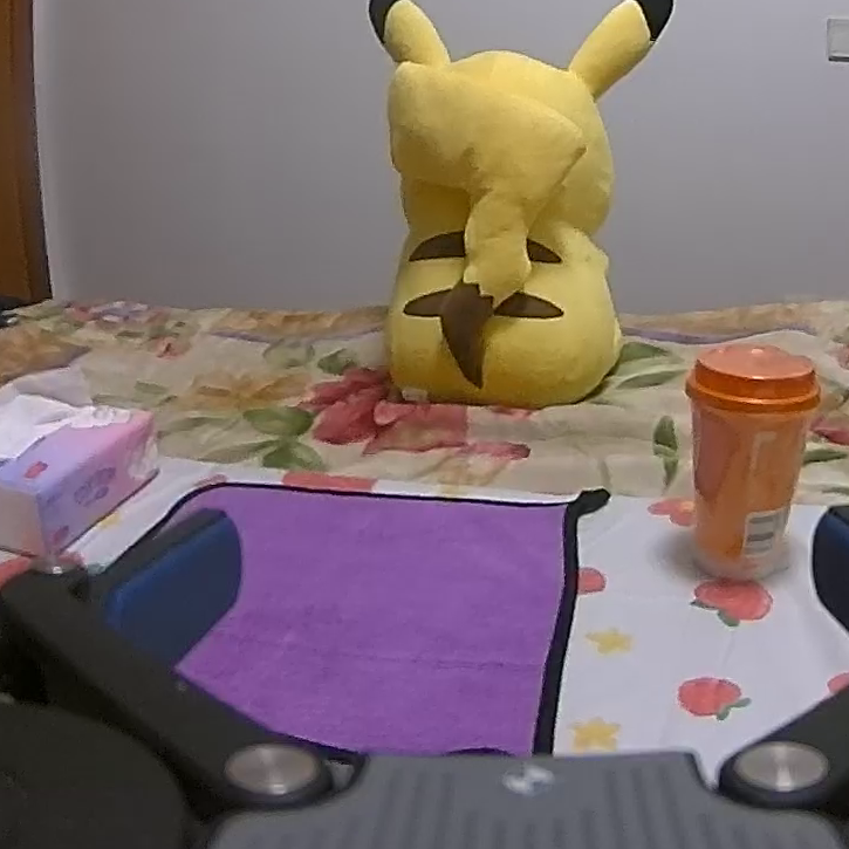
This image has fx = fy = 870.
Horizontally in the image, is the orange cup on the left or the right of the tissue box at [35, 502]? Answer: right
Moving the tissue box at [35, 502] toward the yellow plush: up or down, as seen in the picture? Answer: up
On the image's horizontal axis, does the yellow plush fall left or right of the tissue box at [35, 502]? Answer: right
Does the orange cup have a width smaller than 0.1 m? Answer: yep
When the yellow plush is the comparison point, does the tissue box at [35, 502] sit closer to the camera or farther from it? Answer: closer
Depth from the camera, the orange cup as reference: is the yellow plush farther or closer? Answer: farther
